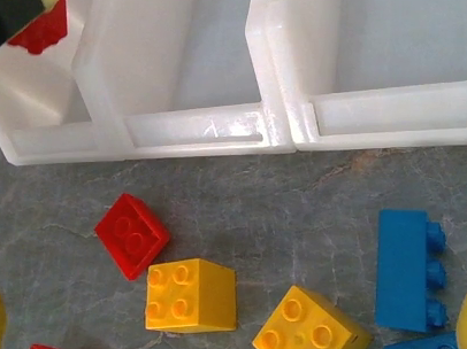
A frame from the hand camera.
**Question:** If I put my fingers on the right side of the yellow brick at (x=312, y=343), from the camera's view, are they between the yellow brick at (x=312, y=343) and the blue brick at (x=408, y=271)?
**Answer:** yes

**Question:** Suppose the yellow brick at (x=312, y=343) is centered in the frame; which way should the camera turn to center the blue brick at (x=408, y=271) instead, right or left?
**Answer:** right

